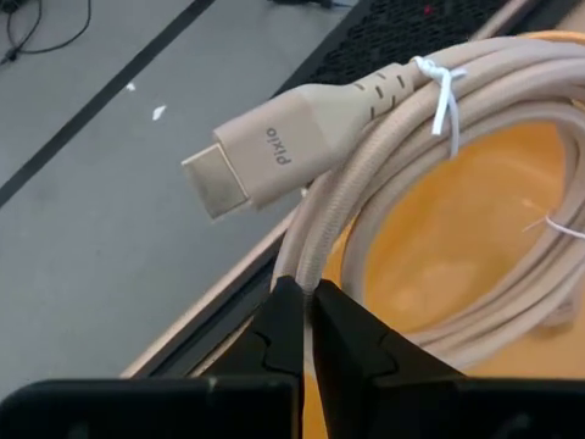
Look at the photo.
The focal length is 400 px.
**How far away does the point at [240, 146] sit from the point where this was shot? Use inches. Roughly is fine. Number only.**
4

**What distance separates the point at [104, 162] from the camera? Use inches. Roughly is fine. Number only.**
52

**Please tell me the depth of the point at [7, 165] as seen from the camera. Use inches. Roughly is fine. Number only.**
56

**Find the distance between the point at [334, 226] and the camera. Use inches. Roughly is fine. Number only.**
4

